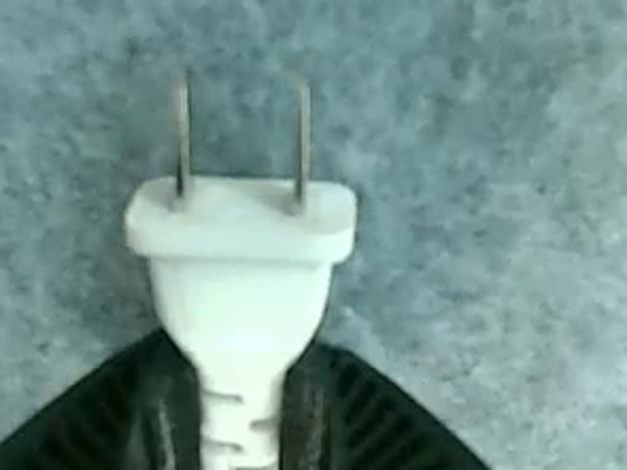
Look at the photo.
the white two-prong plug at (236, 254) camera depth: 97 millimetres
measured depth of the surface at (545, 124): 107 millimetres
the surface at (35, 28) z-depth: 100 millimetres
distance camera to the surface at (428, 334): 117 millimetres
